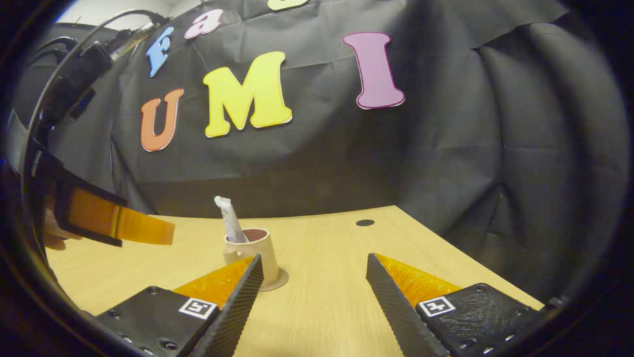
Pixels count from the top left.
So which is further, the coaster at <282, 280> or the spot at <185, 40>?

the spot at <185, 40>

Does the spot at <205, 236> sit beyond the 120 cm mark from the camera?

no

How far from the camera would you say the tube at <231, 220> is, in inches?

11.4 in

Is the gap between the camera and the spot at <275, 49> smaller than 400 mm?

no

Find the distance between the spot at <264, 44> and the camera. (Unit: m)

0.653 m

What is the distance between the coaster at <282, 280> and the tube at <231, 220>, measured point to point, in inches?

5.7 in

